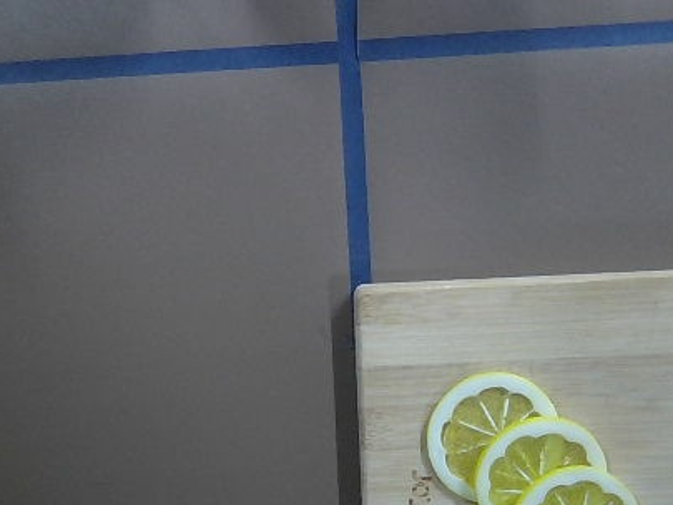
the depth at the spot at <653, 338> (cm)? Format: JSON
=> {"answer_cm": 34.0}
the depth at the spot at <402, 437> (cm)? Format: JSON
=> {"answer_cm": 34.3}
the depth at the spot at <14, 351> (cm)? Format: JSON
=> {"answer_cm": 36.1}
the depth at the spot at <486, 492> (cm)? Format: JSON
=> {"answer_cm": 33.5}
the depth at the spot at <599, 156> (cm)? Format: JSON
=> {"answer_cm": 35.5}
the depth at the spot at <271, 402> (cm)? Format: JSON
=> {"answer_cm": 35.9}
